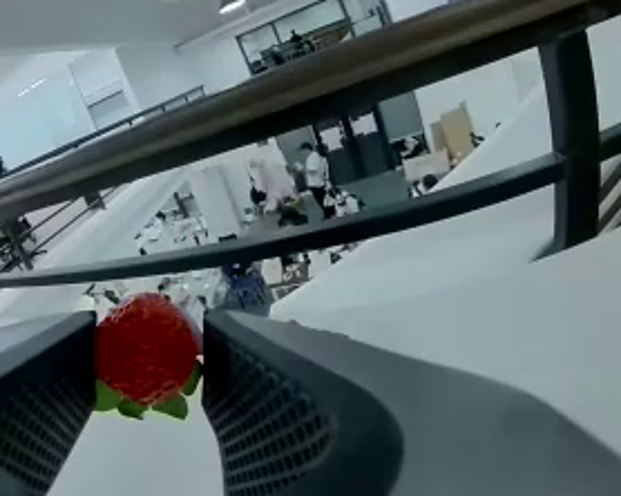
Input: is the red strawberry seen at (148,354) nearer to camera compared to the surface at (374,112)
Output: Yes
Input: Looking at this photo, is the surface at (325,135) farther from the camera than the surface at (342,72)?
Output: Yes
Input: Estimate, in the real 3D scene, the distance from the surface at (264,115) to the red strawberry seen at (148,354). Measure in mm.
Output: 323 millimeters
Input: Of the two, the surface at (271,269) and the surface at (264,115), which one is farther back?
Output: The surface at (271,269)
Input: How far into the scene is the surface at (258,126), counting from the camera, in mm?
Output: 394 millimeters
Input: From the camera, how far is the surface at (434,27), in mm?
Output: 337 millimeters
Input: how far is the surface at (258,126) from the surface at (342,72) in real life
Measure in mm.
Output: 118 millimeters
